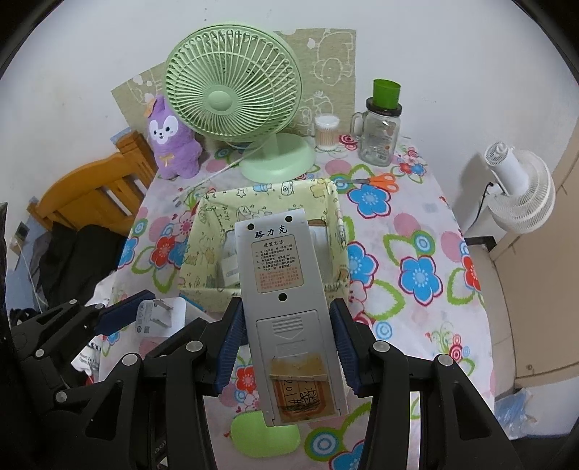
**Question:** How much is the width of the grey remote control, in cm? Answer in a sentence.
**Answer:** The grey remote control measures 4.3cm across.

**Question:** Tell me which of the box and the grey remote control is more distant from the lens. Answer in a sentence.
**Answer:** In this photo, of the box and the grey remote control, the more distant one is the box.

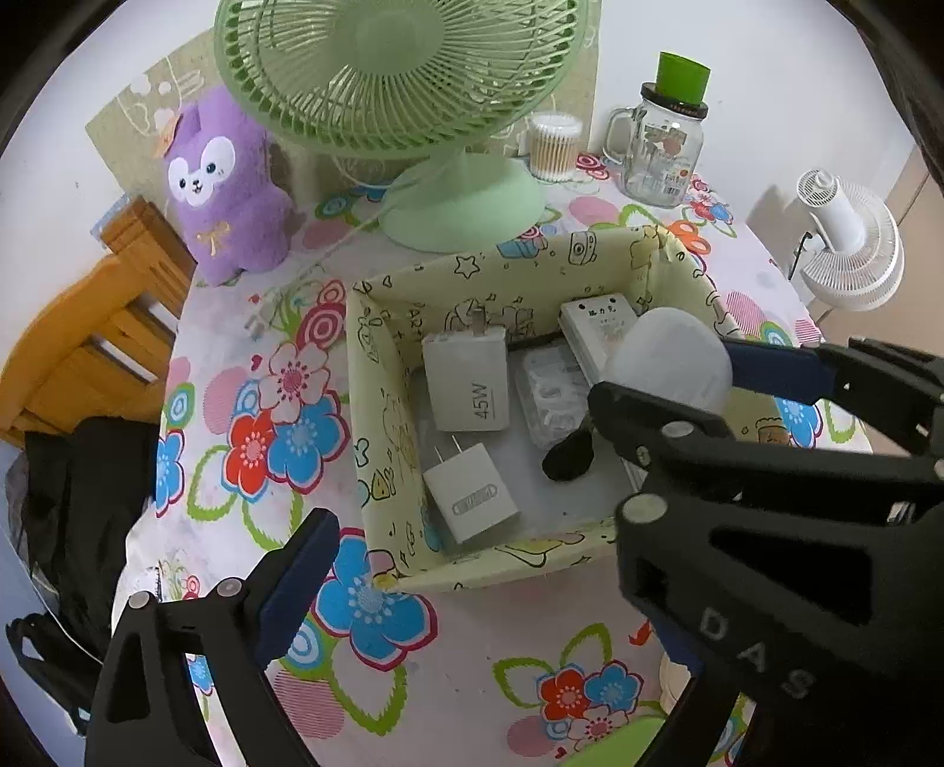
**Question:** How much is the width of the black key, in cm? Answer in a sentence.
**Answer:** The black key measures 3.5cm across.

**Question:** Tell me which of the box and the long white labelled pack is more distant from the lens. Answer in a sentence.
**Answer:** In this photo, of the box and the long white labelled pack, the more distant one is the long white labelled pack.

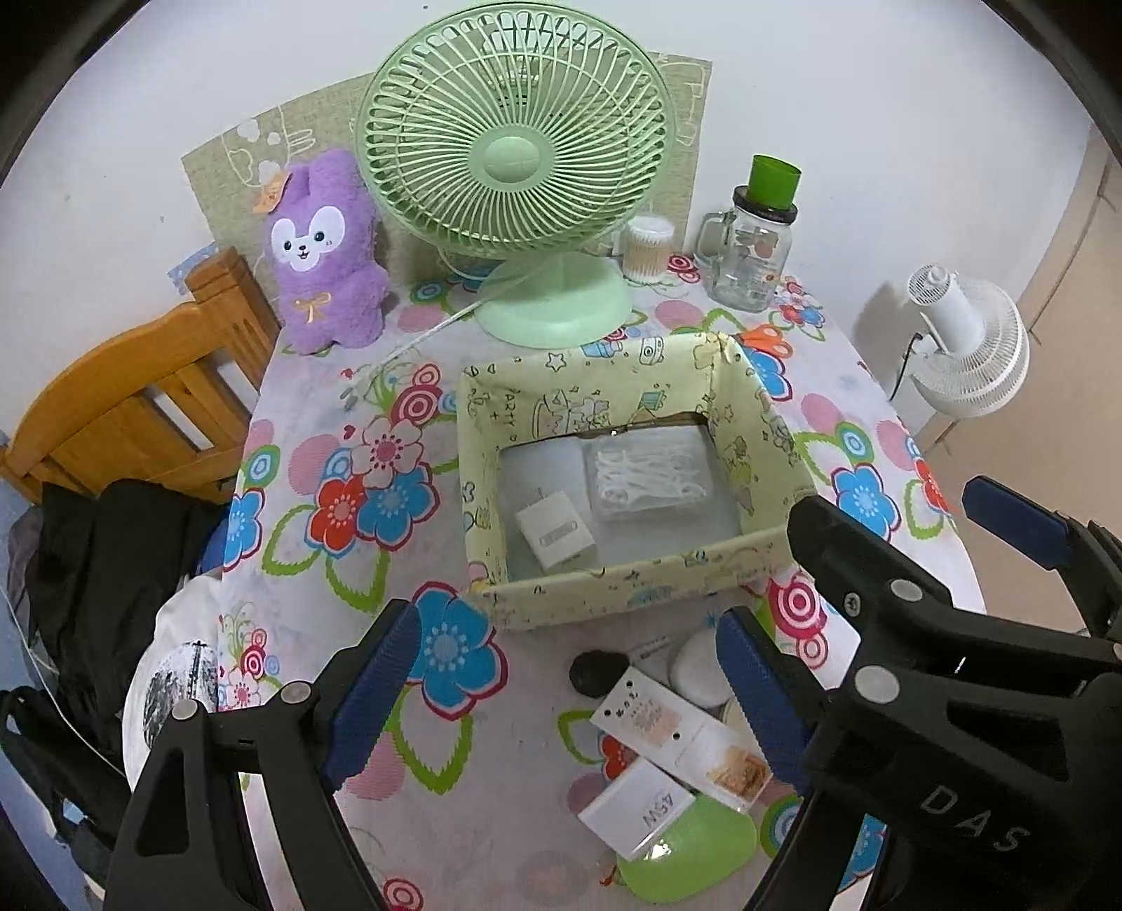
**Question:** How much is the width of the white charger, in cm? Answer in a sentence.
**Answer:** The white charger measures 3.9cm across.

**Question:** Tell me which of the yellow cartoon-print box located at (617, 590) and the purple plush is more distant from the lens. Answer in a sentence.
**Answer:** In this photo, of the yellow cartoon-print box located at (617, 590) and the purple plush, the more distant one is the purple plush.

